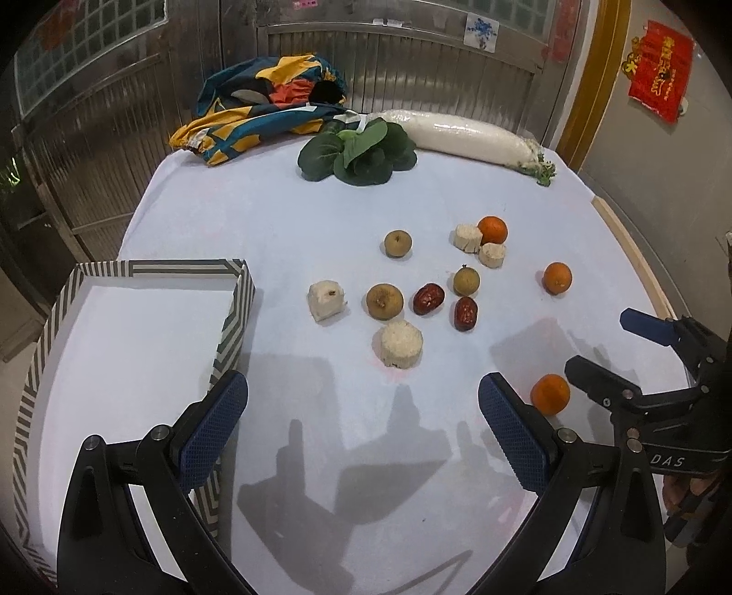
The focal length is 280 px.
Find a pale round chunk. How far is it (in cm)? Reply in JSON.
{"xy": [400, 338], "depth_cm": 18.9}
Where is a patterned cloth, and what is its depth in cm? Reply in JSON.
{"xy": [255, 100], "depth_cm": 40.5}
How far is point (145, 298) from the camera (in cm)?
21.0
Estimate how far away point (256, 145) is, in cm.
39.7
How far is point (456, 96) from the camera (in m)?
0.496
